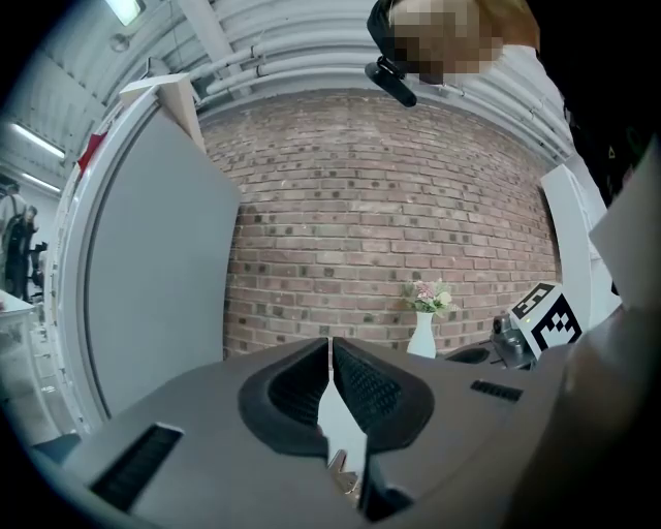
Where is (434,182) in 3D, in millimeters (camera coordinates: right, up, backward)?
(540, 414, -670)

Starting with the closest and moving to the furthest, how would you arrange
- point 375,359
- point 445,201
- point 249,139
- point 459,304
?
point 375,359 < point 459,304 < point 445,201 < point 249,139

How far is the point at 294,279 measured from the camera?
64.4cm

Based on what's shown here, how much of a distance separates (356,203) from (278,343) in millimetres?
712

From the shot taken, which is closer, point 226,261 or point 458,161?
point 226,261

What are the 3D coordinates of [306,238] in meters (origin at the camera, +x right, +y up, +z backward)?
(-0.104, 0.104, -0.667)

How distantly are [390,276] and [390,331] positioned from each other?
0.749ft

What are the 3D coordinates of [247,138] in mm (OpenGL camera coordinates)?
(-551, 821, -806)

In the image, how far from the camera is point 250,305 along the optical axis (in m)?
0.639

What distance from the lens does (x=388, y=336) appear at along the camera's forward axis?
586mm

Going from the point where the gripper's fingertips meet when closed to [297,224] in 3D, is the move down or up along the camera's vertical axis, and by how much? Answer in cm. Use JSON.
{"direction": "up", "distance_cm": 22.0}

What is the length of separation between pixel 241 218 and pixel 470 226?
1.162 m

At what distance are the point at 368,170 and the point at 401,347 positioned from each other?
2.726ft

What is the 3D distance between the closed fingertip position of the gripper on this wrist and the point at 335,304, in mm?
522

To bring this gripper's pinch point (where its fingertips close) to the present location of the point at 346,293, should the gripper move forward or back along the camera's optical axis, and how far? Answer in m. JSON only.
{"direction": "forward", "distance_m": 0.512}

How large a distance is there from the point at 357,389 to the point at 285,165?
3.019 feet

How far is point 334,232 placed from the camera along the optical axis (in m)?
0.662

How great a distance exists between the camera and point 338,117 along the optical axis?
0.780 metres

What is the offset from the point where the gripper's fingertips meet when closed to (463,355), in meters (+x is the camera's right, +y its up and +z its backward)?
(0.175, -0.076, -0.046)

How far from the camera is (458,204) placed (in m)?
0.645

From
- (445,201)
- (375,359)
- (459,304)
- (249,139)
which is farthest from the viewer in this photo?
(249,139)

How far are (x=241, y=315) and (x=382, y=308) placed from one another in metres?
0.623

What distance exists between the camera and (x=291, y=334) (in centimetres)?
61.1

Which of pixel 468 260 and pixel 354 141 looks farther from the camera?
pixel 354 141

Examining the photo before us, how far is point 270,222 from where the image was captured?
2.266ft

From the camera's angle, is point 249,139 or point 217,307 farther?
point 249,139

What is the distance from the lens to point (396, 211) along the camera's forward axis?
0.660m
